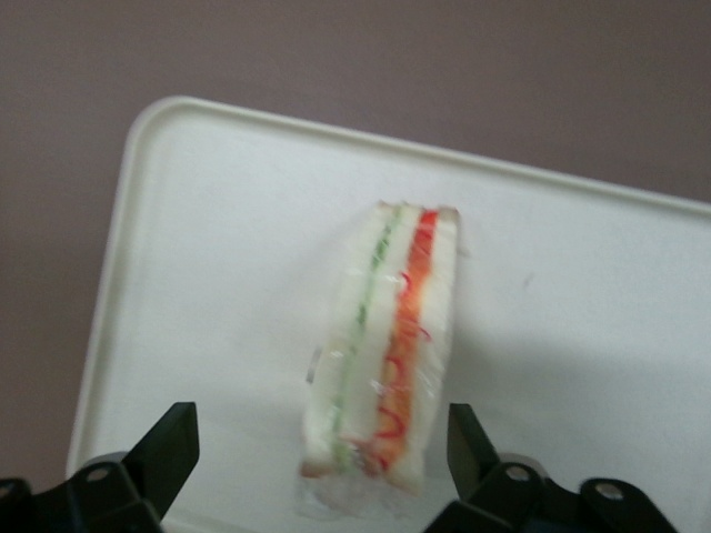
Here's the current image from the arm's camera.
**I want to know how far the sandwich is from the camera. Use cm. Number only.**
18.9

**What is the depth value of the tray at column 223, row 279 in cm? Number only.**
26.0

